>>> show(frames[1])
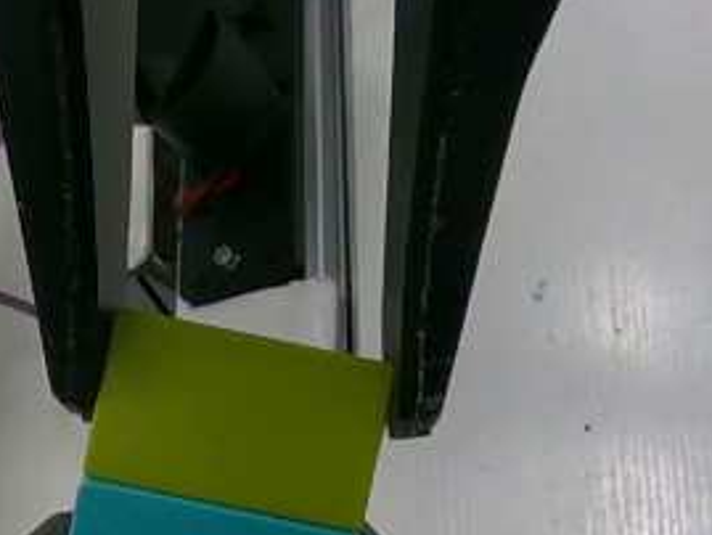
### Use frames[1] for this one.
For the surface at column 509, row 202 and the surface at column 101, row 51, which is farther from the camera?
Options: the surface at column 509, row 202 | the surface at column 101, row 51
the surface at column 509, row 202

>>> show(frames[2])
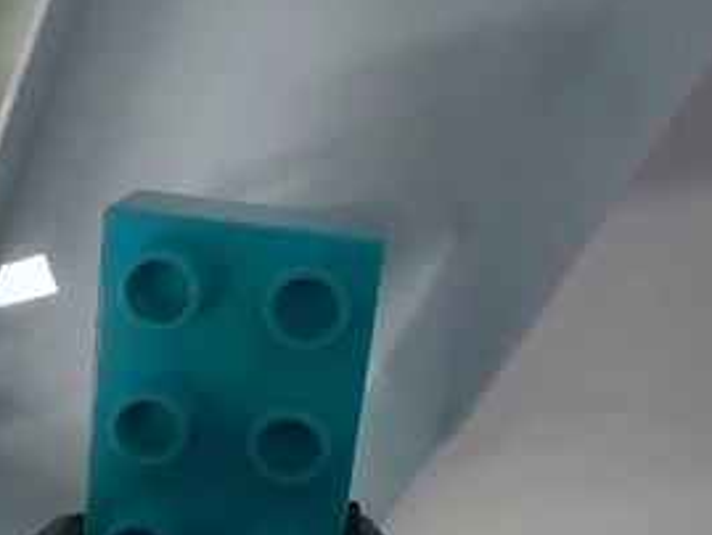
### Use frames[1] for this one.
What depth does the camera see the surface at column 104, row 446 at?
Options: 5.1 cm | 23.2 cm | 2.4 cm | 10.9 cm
10.9 cm

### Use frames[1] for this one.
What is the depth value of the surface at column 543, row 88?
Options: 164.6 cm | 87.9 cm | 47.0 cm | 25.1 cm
47.0 cm

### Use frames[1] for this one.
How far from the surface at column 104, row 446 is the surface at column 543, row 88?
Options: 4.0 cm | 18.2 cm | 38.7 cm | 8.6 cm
38.7 cm

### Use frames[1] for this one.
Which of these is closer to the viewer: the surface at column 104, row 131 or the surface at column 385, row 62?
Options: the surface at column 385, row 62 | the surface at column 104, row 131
the surface at column 104, row 131

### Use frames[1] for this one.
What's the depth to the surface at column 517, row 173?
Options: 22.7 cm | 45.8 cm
45.8 cm

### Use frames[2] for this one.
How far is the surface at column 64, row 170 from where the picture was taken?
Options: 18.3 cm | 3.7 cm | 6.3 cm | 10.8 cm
18.3 cm

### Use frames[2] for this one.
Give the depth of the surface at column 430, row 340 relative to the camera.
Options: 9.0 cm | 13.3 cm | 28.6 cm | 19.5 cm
19.5 cm

